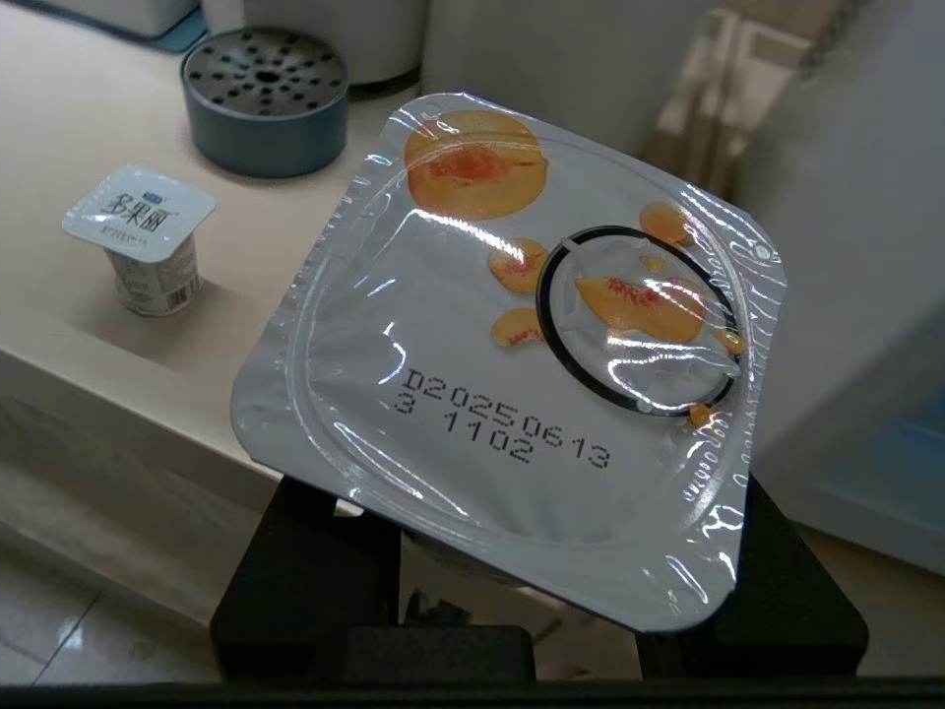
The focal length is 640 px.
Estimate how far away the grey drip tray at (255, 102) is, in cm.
44.9
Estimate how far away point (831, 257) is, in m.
0.314
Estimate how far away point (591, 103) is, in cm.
46.2
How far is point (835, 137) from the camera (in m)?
0.358
